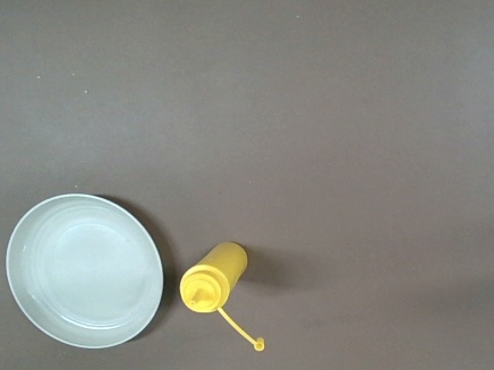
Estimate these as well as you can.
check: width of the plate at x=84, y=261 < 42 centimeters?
yes
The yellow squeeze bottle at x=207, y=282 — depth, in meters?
0.405 meters or so.
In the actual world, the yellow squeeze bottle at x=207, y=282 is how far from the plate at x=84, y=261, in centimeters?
~24.5 centimeters
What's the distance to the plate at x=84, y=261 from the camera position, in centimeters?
Estimated at 55.5 centimeters.
